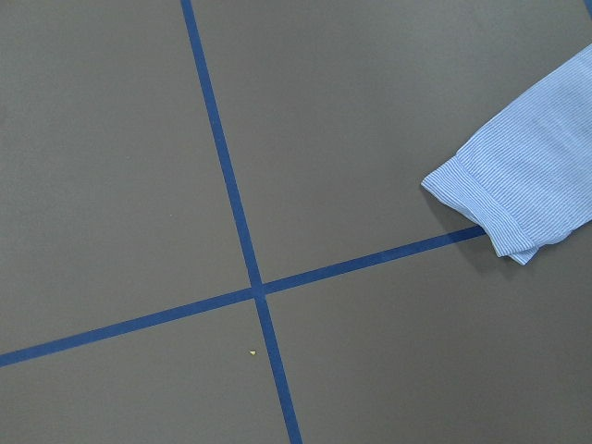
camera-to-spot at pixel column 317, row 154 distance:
40.0 centimetres
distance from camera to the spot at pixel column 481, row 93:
41.4 centimetres
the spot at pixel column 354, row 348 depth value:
37.2 centimetres
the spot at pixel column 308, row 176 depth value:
39.6 centimetres
